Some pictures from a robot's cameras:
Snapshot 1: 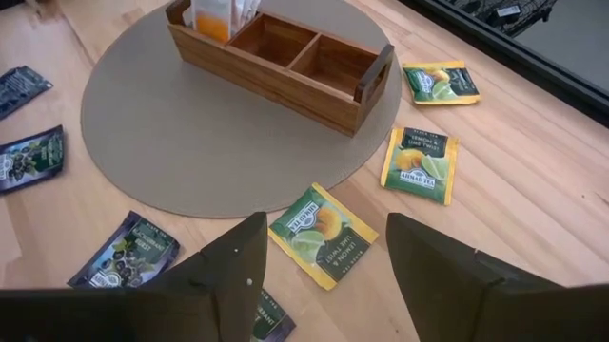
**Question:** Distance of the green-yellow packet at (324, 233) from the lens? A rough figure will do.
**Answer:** 270 millimeters

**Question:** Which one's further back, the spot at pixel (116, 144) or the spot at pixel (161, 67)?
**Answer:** the spot at pixel (161, 67)

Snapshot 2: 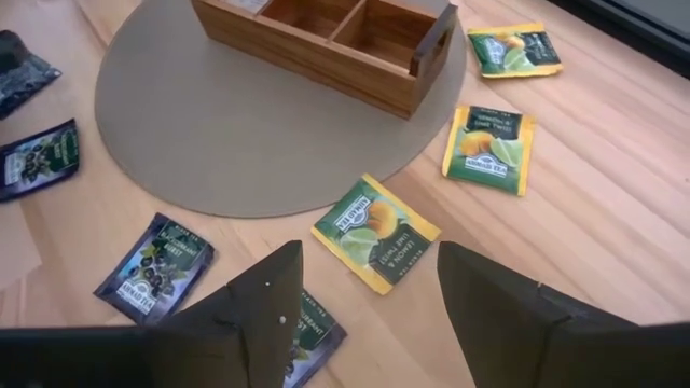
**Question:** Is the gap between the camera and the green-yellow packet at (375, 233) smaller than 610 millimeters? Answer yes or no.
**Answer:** yes

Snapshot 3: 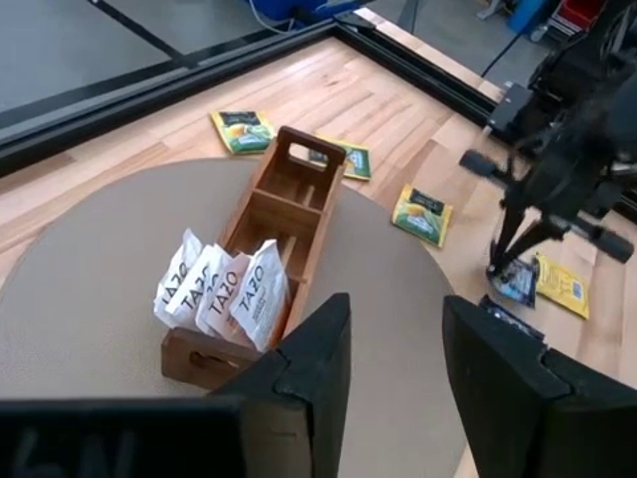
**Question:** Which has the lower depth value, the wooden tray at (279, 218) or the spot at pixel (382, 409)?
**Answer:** the spot at pixel (382, 409)

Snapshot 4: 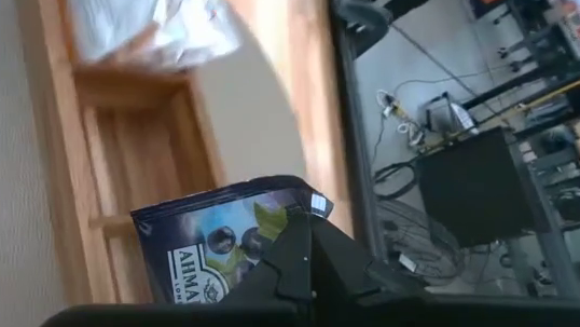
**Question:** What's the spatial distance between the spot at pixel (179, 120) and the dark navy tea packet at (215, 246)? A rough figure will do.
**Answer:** 127 millimeters

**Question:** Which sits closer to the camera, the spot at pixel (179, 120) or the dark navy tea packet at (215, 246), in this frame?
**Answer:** the dark navy tea packet at (215, 246)

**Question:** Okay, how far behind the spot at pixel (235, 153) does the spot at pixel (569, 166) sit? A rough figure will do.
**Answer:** 2024 millimeters

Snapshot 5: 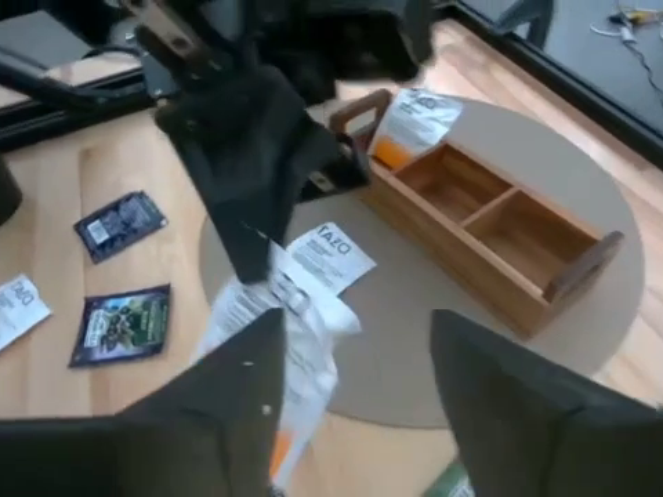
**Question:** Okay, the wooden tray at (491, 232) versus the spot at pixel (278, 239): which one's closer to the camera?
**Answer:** the spot at pixel (278, 239)

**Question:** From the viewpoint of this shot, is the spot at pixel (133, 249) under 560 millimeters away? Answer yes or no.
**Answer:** yes

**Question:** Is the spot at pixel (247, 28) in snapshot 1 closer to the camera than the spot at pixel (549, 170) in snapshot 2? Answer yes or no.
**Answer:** no

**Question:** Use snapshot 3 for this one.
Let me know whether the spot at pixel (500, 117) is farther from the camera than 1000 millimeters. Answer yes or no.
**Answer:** no

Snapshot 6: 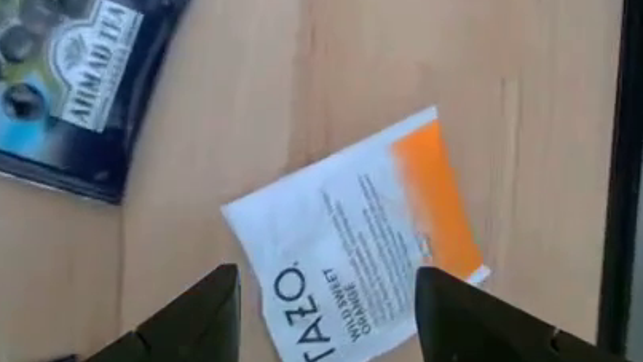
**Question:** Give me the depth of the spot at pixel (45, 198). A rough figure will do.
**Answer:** 123 millimeters

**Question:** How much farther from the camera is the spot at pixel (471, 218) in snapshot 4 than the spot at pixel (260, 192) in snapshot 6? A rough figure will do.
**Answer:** 1848 millimeters

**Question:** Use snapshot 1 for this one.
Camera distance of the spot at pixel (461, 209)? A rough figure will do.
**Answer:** 279 millimeters

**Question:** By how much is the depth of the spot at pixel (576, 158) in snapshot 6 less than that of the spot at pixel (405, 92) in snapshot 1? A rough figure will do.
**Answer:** 131 millimeters

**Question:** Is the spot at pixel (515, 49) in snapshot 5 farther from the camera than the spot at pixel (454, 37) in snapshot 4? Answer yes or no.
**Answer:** no

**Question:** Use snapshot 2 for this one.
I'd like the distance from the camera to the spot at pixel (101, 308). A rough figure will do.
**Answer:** 261 millimeters

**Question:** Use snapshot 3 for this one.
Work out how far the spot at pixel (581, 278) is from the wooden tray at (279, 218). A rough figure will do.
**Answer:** 385 millimeters

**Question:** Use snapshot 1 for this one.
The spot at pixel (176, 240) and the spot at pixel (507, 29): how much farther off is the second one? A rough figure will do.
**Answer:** 830 millimeters

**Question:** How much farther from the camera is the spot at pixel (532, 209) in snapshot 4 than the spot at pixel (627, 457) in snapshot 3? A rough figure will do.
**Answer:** 1761 millimeters

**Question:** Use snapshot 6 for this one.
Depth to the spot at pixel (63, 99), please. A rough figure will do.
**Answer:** 122 millimeters

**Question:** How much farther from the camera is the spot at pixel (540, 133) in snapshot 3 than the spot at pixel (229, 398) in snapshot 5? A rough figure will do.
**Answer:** 572 millimeters

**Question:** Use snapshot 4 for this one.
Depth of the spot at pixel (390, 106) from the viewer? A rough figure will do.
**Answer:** 2475 millimeters

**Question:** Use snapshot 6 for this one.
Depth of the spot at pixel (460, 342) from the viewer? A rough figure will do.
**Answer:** 84 millimeters

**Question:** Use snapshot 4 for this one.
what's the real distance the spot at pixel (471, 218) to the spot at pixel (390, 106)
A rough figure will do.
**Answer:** 912 millimeters

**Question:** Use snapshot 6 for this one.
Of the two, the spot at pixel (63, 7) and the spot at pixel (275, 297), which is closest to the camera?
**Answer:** the spot at pixel (63, 7)

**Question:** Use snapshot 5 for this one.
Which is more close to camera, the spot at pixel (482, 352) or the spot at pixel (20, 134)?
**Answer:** the spot at pixel (482, 352)

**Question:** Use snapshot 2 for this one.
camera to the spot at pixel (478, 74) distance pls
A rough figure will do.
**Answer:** 326 millimeters

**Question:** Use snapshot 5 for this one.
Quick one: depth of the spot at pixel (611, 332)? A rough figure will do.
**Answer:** 323 millimeters

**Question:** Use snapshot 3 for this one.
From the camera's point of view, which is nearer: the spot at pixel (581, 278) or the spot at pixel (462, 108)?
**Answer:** the spot at pixel (581, 278)

